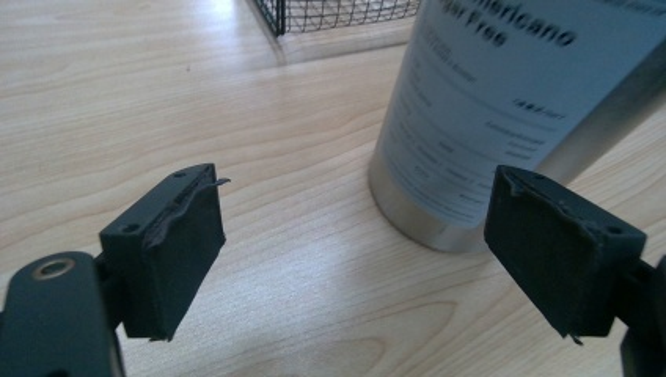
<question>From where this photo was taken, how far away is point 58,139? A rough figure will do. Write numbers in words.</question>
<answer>nineteen centimetres</answer>
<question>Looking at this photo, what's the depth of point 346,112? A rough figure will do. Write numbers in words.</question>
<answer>twenty-three centimetres</answer>
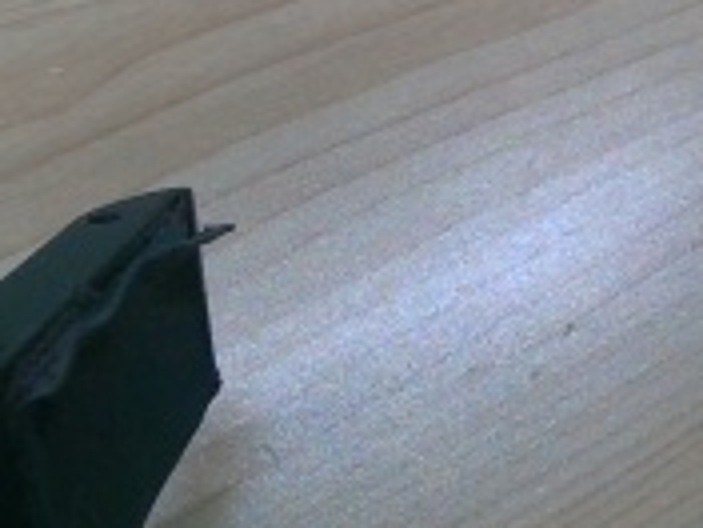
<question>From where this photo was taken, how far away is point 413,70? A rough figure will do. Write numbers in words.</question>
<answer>sixteen centimetres</answer>
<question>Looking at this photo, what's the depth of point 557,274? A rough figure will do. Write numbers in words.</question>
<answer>fourteen centimetres</answer>
